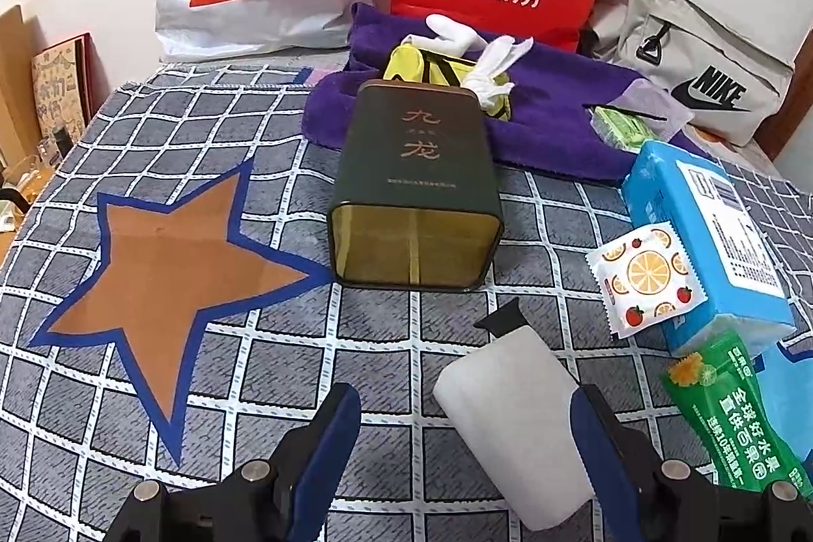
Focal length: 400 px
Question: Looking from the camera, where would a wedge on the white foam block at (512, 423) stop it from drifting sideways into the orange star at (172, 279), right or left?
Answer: Left.

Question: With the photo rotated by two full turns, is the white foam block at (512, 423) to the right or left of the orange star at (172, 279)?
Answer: Right.

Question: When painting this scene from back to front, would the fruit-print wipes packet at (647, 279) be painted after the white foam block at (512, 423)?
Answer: No.

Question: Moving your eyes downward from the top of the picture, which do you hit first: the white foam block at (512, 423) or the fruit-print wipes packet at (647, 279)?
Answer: The fruit-print wipes packet.

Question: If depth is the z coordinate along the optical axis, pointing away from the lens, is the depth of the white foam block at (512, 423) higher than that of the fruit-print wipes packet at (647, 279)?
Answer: No.

